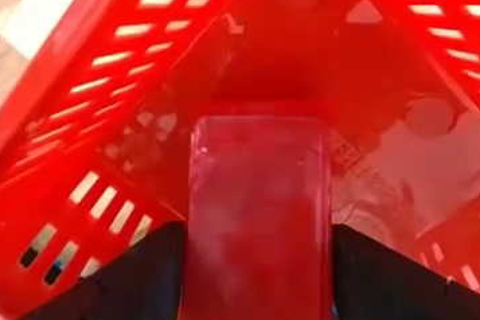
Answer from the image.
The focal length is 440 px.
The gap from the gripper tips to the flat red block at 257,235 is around 0.5 in.
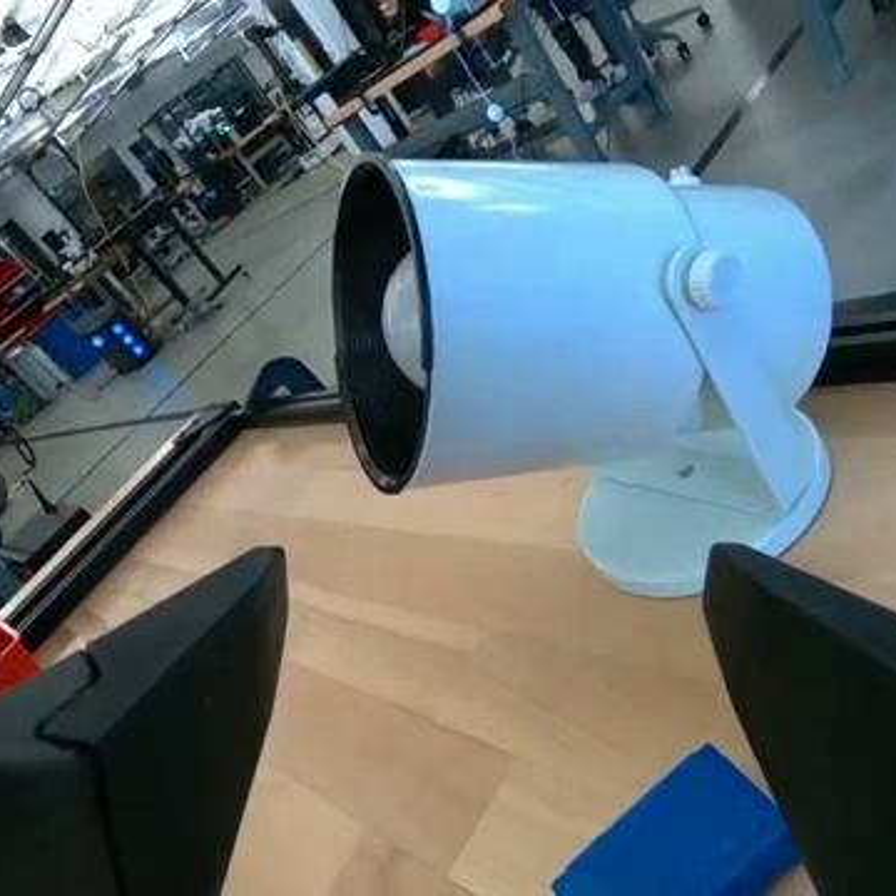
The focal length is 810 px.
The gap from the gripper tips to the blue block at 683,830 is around 6.0 in.
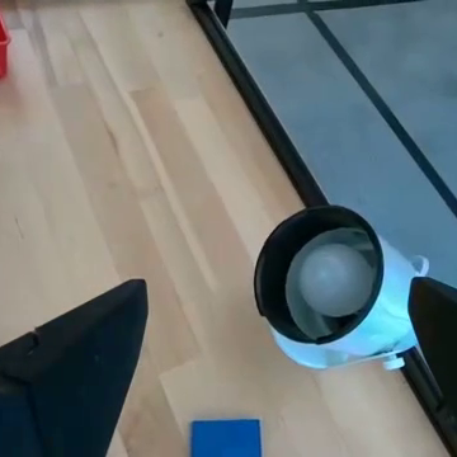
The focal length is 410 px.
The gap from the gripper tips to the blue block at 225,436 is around 12.2 in.
